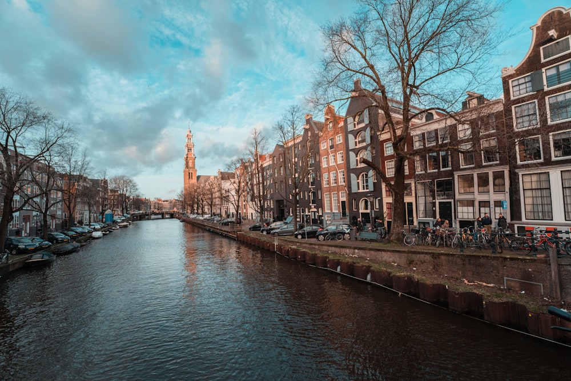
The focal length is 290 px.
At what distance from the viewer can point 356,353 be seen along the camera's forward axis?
33.6ft

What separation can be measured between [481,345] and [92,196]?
7078cm

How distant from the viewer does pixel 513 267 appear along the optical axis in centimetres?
1295

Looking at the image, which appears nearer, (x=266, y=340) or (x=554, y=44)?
(x=266, y=340)

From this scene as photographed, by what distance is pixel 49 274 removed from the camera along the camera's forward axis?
23.9 metres

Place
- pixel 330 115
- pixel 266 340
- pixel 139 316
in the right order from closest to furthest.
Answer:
pixel 266 340
pixel 139 316
pixel 330 115

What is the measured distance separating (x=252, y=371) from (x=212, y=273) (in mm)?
14204

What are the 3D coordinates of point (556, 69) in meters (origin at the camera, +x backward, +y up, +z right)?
(-19.69, 8.09, 18.19)

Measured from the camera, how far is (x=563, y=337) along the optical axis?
9953 mm

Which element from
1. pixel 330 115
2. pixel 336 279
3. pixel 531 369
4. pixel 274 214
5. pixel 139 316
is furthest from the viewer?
pixel 274 214

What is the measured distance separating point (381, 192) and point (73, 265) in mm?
33589

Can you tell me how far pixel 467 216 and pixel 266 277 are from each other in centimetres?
1875

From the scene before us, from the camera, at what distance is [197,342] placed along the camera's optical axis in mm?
11562

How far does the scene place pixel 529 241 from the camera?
1442 cm

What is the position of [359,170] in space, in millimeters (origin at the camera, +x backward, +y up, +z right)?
(-39781, 2711, 10030)

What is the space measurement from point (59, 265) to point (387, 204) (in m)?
35.0

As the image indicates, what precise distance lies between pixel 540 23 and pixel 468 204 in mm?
14143

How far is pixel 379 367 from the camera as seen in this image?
938 cm

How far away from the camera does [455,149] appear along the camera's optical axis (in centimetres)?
1711

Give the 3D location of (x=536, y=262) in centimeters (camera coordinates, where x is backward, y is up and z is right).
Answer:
(-1231, -302, 1054)

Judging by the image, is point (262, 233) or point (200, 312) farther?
point (262, 233)

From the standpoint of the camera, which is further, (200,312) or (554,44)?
(554,44)

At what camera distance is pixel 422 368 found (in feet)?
30.1
